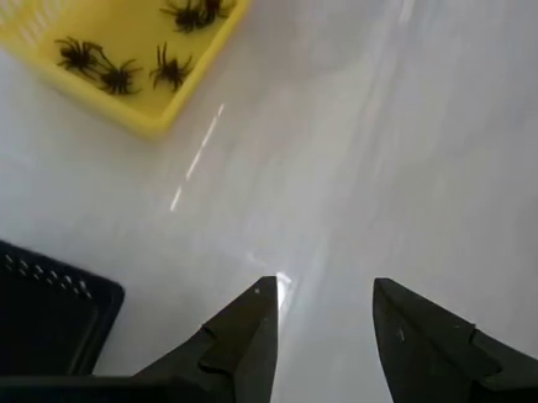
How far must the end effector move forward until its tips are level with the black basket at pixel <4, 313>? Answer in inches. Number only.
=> 3.3
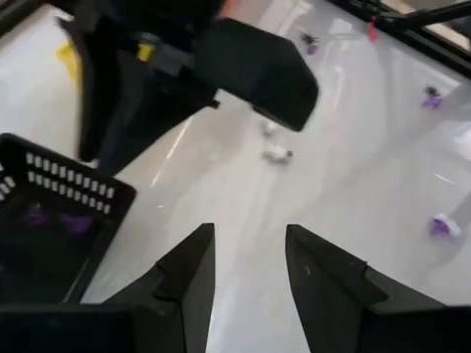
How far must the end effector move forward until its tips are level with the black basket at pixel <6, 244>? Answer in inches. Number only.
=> 4.9
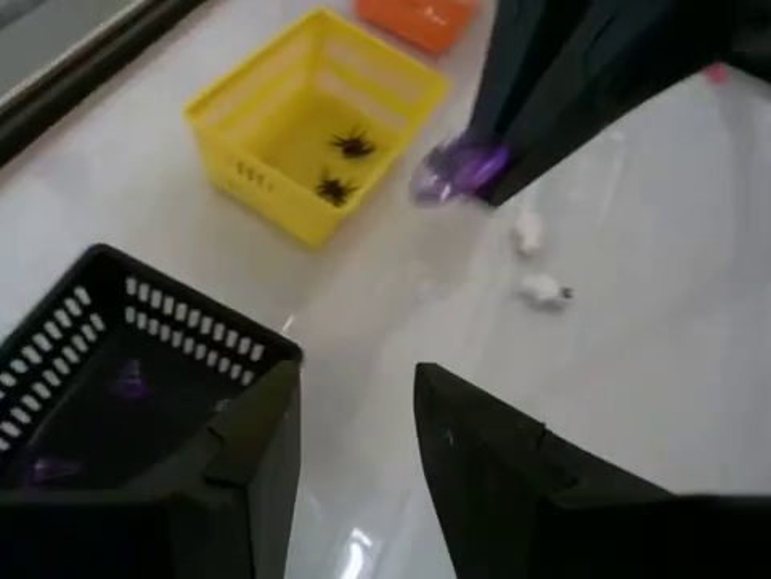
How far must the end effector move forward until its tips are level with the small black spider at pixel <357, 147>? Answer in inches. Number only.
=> 11.5
